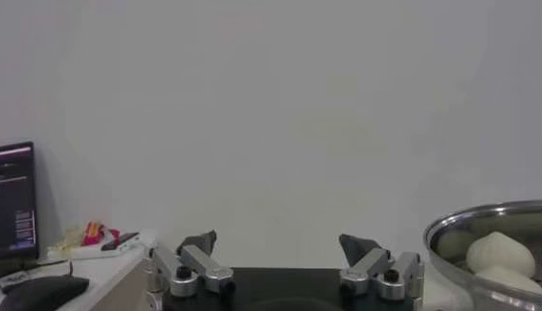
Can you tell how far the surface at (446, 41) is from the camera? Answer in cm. 61.0 centimetres from the camera.
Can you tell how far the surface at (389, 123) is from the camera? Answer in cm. 63.6 centimetres from the camera.
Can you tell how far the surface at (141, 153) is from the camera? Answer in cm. 68.2 centimetres from the camera.
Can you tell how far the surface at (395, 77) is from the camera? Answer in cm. 62.6 centimetres from the camera.
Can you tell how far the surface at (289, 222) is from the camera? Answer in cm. 67.1 centimetres from the camera.
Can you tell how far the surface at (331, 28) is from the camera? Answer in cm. 62.6 centimetres from the camera.
